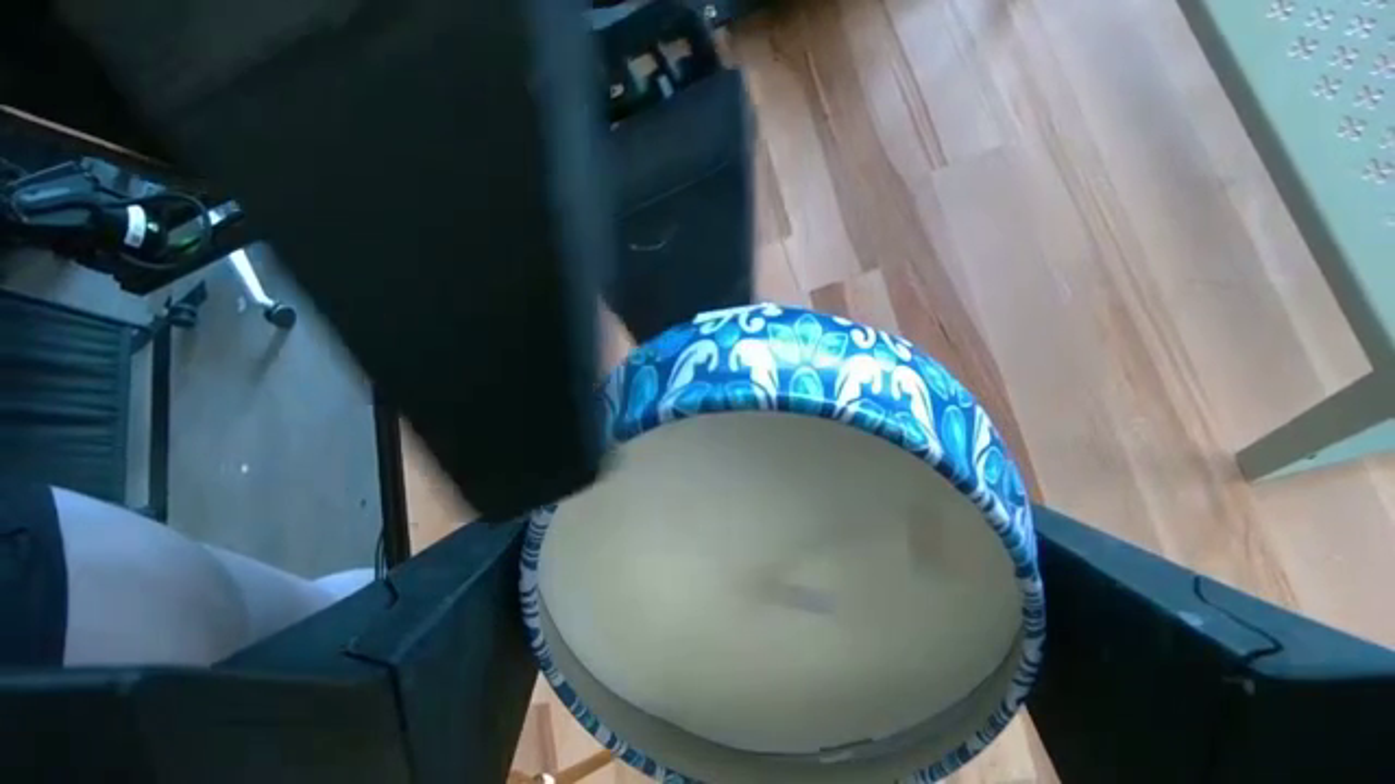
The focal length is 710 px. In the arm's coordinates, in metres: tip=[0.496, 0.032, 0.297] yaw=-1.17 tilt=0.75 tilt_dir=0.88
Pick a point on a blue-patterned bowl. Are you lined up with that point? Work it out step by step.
Blue-patterned bowl: pixel (781, 586)
Going straight down, the gripper lands at: (779, 514)
Offset right in the picture ≈ 0.004 m
Offset up in the picture ≈ -0.011 m
Picture right, in the arm's axes = (cos(yaw), sin(yaw)) = (cos(-1.17), sin(-1.17)) = (0.390, -0.921)
Picture up, in the arm's axes = (-sin(yaw), cos(yaw)) = (0.921, 0.390)
Move = offset right · picture right + offset up · picture up = 0.004 · (0.390, -0.921) + (-0.011) · (0.921, 0.390) = (-0.009, -0.008) m
Goal = tip + move = (0.496, 0.032) + (-0.009, -0.008) = (0.487, 0.024) m
Length of the move = √((-0.009)² + (-0.008)²) = 0.012 m
Lined up (within 0.02 m)? 0.012 < 0.02, so yes
